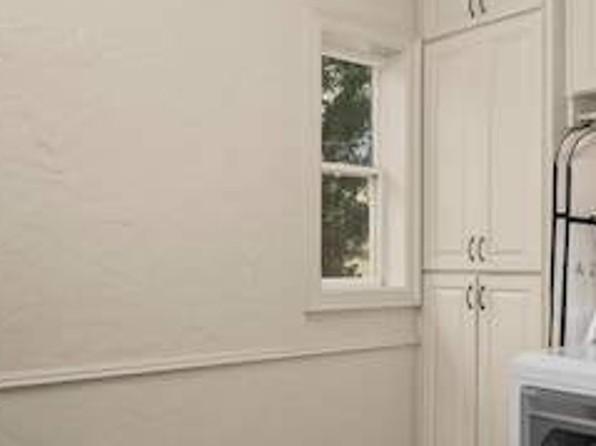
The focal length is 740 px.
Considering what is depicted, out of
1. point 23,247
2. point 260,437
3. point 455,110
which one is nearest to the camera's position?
point 23,247

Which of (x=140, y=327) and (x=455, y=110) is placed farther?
(x=455, y=110)

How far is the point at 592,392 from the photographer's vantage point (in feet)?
7.79

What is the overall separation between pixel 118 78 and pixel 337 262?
1395 mm

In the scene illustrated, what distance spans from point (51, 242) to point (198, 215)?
0.59 m

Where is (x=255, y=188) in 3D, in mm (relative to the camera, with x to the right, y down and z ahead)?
(-177, -131, 2964)

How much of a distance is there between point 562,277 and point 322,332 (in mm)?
980

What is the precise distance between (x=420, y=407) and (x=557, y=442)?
1109mm

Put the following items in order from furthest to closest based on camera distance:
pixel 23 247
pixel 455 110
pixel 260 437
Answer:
pixel 455 110
pixel 260 437
pixel 23 247

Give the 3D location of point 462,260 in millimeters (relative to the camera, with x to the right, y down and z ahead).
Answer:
(731, 179, 3421)

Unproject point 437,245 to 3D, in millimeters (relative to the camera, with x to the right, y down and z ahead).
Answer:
(640, 115, 3535)

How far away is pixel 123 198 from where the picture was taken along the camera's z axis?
2568 millimetres

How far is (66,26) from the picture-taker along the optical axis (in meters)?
2.46

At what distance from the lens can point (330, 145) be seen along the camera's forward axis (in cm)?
347

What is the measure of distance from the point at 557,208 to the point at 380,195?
2.78 ft

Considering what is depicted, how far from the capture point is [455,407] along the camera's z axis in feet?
11.2

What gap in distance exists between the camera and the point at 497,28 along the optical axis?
3.38 metres

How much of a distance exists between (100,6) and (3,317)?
1.10 metres

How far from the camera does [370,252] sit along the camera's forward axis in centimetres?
360

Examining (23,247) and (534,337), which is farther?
(534,337)

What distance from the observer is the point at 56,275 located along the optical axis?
2395 mm

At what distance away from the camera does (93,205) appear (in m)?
2.49
